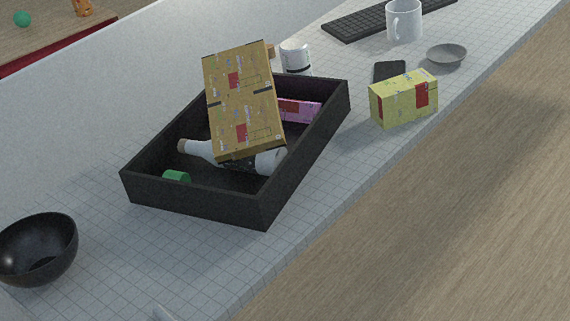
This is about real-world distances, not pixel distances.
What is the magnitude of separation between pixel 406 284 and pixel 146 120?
35.40 inches

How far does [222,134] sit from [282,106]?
0.19 meters

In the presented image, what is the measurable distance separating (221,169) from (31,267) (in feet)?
1.27

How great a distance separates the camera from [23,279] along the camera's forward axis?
1016 mm

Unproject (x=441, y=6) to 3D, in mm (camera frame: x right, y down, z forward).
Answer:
(423, -416, 1696)

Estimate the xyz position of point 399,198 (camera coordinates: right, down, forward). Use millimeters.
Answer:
(390, 129, 2135)

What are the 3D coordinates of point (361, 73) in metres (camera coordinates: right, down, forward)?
(0.181, -0.204, 1.485)

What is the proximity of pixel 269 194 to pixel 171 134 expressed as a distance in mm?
314

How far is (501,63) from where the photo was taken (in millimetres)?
1464

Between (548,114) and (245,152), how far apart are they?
162.4cm

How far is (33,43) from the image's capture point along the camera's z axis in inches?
90.39

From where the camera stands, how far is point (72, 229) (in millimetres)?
1118

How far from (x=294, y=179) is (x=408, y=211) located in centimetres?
100.0

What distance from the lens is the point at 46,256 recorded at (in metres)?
1.13

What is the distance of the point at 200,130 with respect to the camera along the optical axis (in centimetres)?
138.5

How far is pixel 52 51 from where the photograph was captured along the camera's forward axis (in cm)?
241.3

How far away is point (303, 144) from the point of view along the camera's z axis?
1.18m

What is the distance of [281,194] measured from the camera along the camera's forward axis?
3.691ft
